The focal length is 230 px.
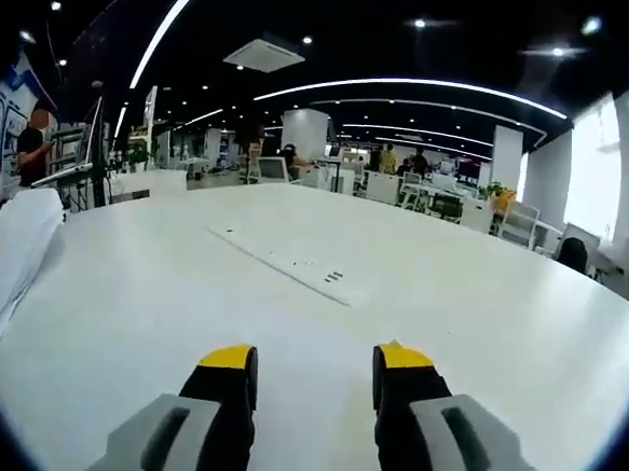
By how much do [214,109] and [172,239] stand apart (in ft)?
17.776

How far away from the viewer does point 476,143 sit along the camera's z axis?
13.916 feet

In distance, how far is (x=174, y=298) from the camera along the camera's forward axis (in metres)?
0.177

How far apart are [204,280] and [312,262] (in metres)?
0.130

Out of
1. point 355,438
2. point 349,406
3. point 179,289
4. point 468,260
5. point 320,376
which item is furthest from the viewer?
point 468,260

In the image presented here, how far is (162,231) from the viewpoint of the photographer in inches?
13.27

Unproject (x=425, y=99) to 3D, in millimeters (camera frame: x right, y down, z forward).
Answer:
(2424, -3018, 3897)

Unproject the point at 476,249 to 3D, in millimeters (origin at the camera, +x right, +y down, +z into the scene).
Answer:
(353, 26, 404)

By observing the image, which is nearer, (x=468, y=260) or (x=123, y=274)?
(x=123, y=274)

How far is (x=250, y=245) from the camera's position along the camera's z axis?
0.312 metres

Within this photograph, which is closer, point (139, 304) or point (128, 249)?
point (139, 304)

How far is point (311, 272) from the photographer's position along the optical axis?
0.836ft

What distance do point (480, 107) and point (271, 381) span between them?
5.610 metres

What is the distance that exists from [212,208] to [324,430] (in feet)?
1.675

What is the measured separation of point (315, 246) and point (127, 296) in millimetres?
256

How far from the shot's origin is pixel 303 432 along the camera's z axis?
83mm

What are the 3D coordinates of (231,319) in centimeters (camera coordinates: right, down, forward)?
(-6.7, 6.7, 16.5)

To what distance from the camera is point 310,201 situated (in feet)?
2.255

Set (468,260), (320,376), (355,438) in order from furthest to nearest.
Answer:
(468,260) → (320,376) → (355,438)

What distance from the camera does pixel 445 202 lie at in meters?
3.081

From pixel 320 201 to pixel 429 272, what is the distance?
47.4cm

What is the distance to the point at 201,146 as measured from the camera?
4517 mm
